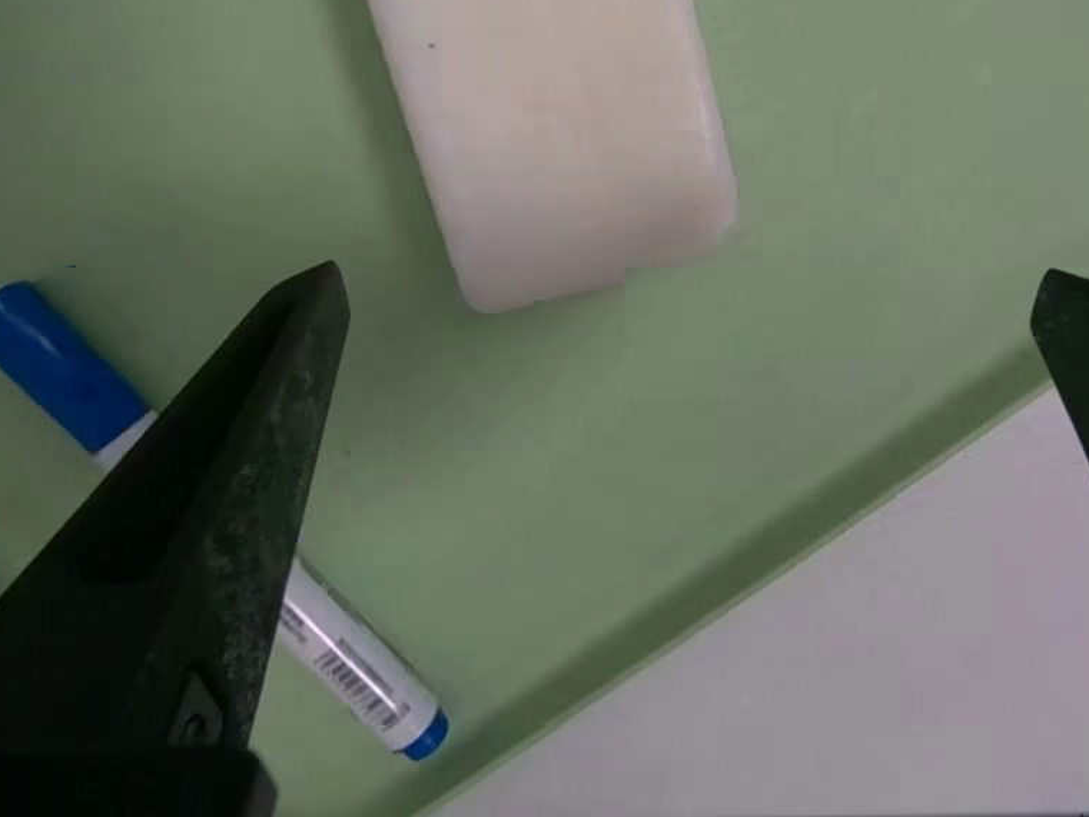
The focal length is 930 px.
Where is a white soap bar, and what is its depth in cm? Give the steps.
Position in the image: (540, 60)
Endpoints: (399, 101), (699, 25)
Apparent size = √((699 − 399)² + (101 − 25)²) = 309 px
Real size ≈ 6.0 cm
Depth = focal length × real size ÷ apparent size = 930 × 6.0 ÷ 309 = 18.1 cm
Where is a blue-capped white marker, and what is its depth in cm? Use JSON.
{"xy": [53, 369], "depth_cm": 19.5}
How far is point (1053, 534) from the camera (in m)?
0.245
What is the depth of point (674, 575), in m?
0.237
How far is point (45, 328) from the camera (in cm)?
19.4
